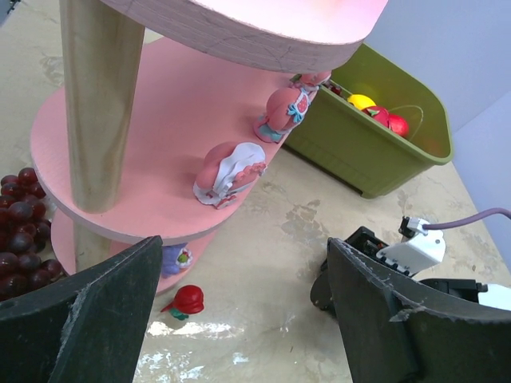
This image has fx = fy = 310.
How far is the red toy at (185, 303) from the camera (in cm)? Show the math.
True size ≈ 3.2 cm
Opposite edges: (175, 295), (197, 313)
Size in pixels = √((197 − 175)² + (313 − 295)²) = 28 px
Depth = focal length × true size / size in pixels = 310 × 3.2 / 28 = 35.4 cm
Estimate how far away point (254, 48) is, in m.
0.11
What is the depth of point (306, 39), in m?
0.11
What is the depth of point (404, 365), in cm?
7.3
